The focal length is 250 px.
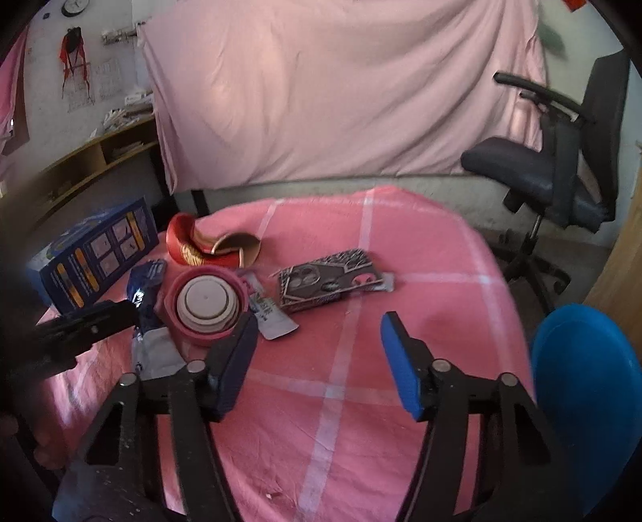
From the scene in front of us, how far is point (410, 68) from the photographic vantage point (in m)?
0.688

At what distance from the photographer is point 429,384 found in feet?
0.222

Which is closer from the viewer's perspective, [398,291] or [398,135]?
[398,291]

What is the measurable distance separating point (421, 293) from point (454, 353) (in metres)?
0.050

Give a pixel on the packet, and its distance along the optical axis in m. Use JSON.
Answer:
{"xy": [329, 276], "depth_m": 0.176}

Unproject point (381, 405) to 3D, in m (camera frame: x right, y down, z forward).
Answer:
(0.031, 0.073, 0.102)

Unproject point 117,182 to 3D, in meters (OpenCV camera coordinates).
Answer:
(-1.123, -0.412, 0.994)

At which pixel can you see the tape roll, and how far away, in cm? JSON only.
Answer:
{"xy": [206, 301], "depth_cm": 14.7}

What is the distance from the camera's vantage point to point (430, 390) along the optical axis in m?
0.065

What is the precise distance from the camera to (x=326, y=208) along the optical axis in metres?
0.252

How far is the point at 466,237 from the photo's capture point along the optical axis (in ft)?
0.652

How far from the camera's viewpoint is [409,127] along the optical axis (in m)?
0.829

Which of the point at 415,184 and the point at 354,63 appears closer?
the point at 354,63

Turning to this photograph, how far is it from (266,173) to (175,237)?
3.312 feet

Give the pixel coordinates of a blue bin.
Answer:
(590, 397)

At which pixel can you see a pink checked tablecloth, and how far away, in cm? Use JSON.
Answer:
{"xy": [361, 401], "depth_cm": 10.5}

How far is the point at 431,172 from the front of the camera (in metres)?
0.923

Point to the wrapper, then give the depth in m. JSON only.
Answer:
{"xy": [147, 289], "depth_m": 0.154}

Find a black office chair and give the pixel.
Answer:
(562, 169)

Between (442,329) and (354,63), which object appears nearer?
(442,329)

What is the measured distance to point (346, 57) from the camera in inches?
28.60

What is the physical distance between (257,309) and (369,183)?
3.388ft

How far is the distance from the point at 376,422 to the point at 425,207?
8.36 inches
